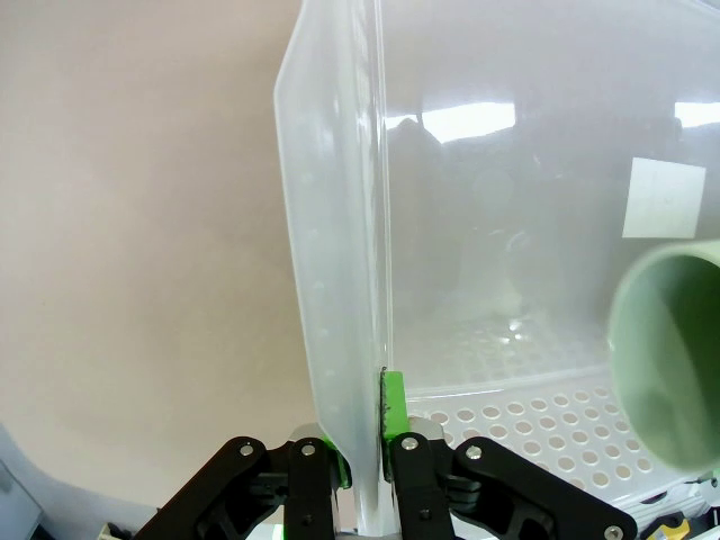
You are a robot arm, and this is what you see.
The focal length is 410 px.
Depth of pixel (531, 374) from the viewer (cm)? 21.1 cm or so.
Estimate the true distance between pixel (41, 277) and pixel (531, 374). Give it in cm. Estimated: 30.2 cm.
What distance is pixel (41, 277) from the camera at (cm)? Close to 20.1 cm.
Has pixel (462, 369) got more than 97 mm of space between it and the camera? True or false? True.
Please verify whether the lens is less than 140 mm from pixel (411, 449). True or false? True.
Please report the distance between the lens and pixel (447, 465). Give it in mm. 92 mm from the camera.
